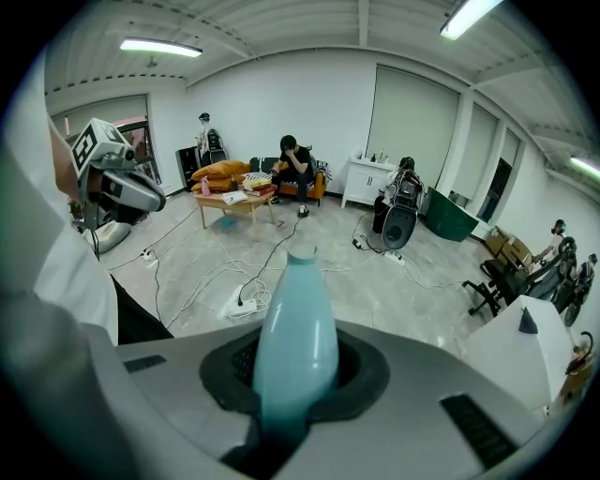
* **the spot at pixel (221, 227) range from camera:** 1.65 meters
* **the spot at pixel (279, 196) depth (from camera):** 2.44 meters
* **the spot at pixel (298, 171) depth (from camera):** 1.76 meters
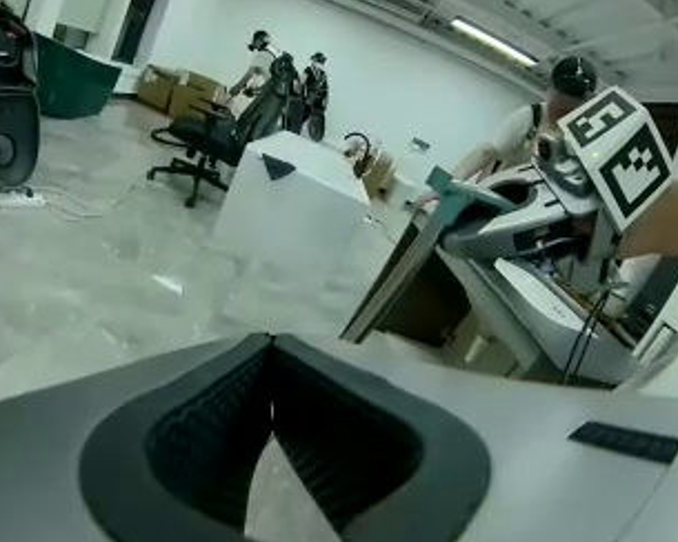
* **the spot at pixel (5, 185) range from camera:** 0.99 meters
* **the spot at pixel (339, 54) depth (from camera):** 4.17 meters
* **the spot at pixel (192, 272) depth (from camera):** 1.47 meters
